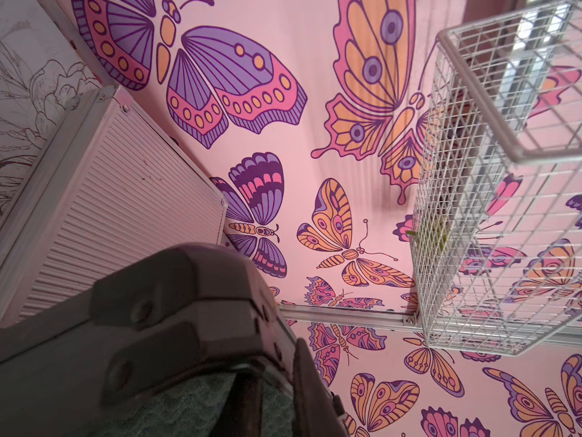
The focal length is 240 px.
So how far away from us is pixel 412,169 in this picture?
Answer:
Approx. 34.1 centimeters.
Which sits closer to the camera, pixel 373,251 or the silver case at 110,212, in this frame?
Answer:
The silver case at 110,212.
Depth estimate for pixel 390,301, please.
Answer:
Approx. 65.3 centimeters.
